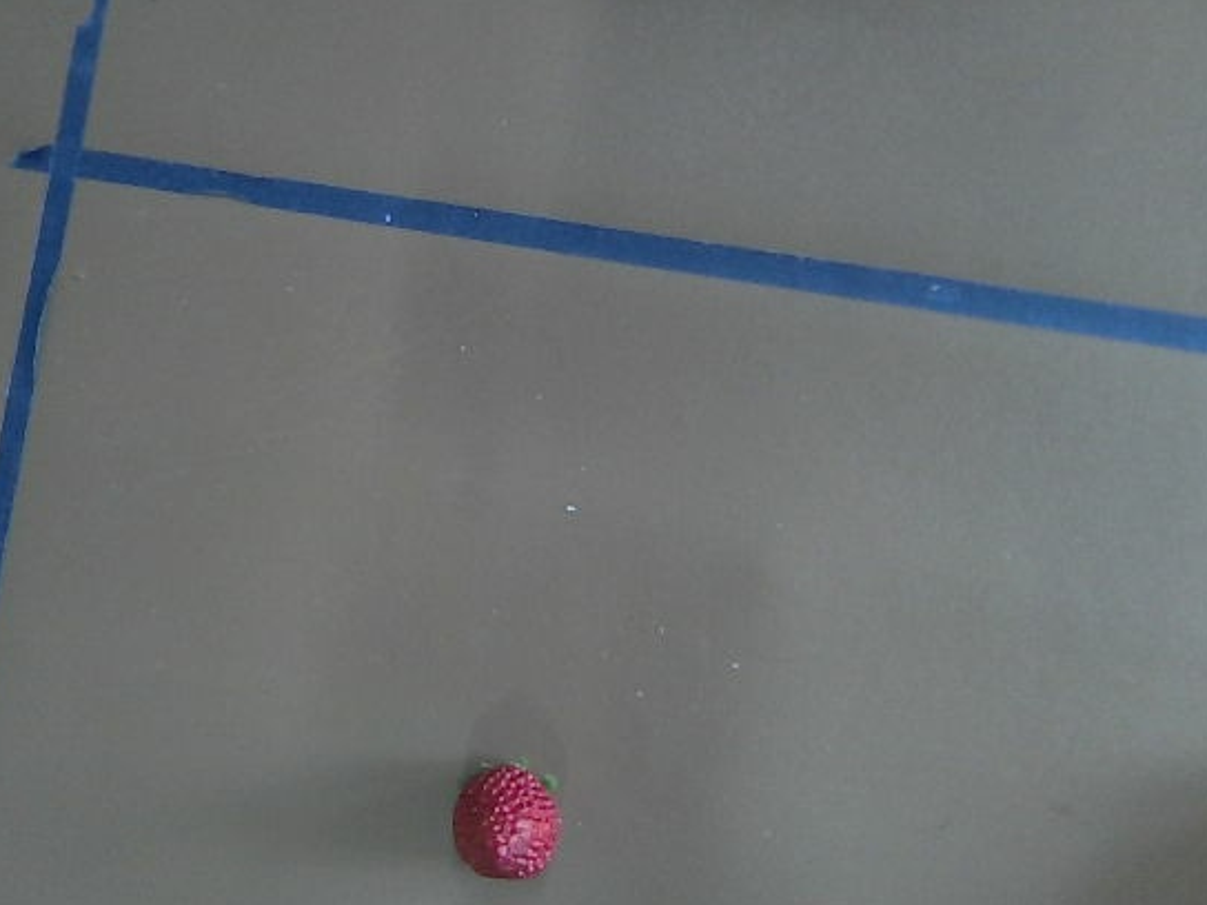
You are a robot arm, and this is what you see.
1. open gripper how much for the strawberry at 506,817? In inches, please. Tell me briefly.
The strawberry at 506,817: about 1.2 inches.
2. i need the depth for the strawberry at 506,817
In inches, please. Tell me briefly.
About 11.3 inches from the camera.
